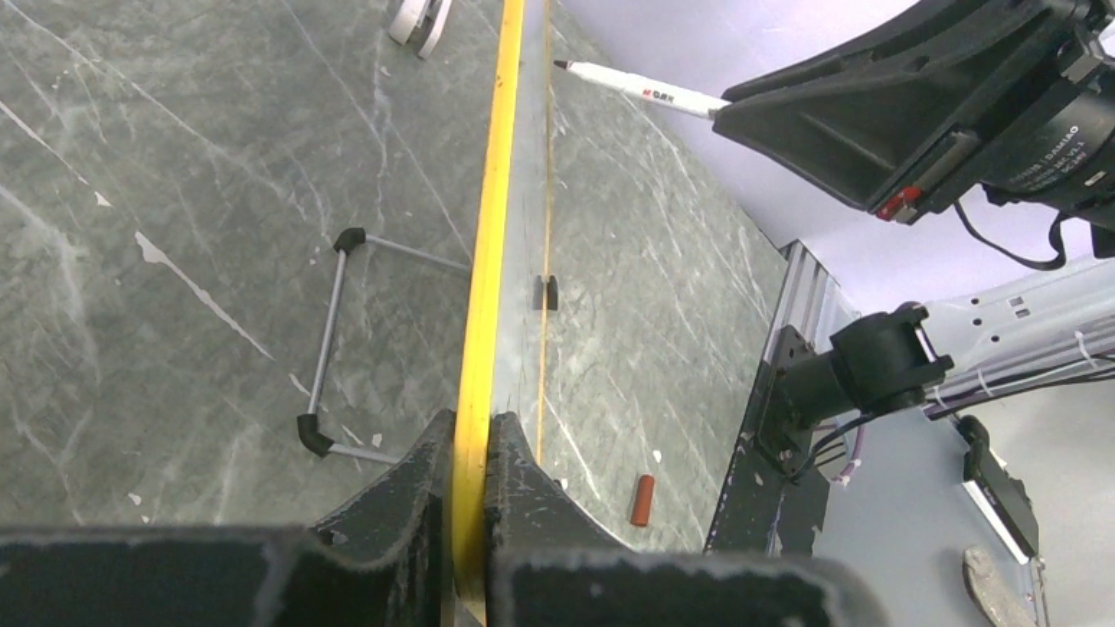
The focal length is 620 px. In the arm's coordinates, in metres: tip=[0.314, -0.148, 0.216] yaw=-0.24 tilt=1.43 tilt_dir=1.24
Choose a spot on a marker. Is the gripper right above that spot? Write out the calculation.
Marker: pixel (633, 85)
Where the gripper would land: (256, 562)
Gap right in the image ≈ 0.085 m
Gap up in the image ≈ 0.194 m
Image right, in the arm's axes = (cos(yaw), sin(yaw)) = (cos(-0.24), sin(-0.24)) = (0.971, -0.238)
Image up, in the arm's axes = (-sin(yaw), cos(yaw)) = (0.238, 0.971)
Move = gap right × image right + gap up × image up = 0.085 × (0.971, -0.238) + 0.194 × (0.238, 0.971) = (0.129, 0.168) m
Target = tip + move = (0.314, -0.148) + (0.129, 0.168) = (0.443, 0.020) m
Length of the move = √(0.129² + 0.168²) = 0.212 m
Lined up (within 0.02 m)? 0.212 ≥ 0.02, so no
